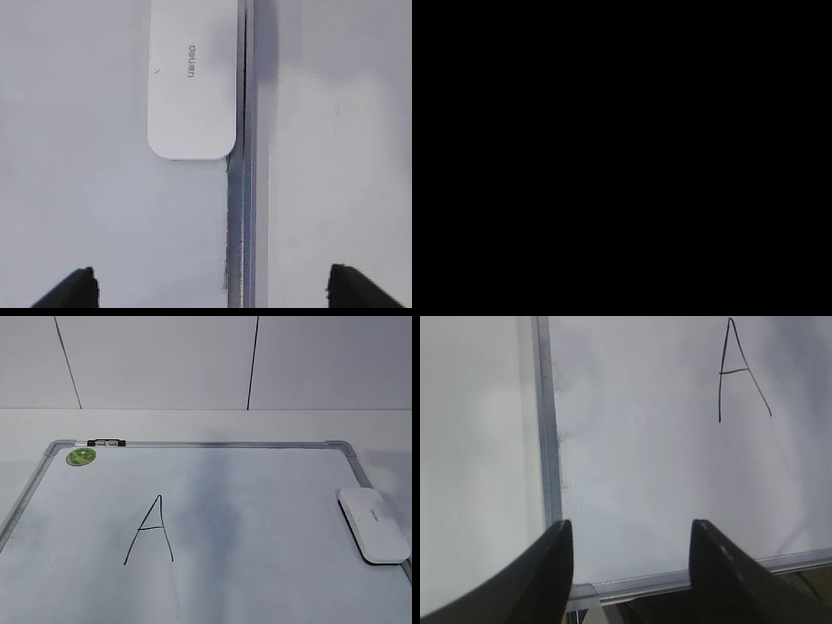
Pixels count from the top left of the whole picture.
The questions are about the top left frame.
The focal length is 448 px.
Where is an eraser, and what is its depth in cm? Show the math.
Pixel: (193, 81)
Edges: (149, 77), (236, 80)
Size in the image = √((236 - 149)² + (80 - 77)²) = 87 px
Real size ≈ 6.0 cm
Depth = focal length × real size / size in the image = 448 × 6.0 / 87 = 30.9 cm
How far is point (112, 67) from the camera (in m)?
0.346
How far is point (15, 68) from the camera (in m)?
0.351
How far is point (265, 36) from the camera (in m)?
0.346
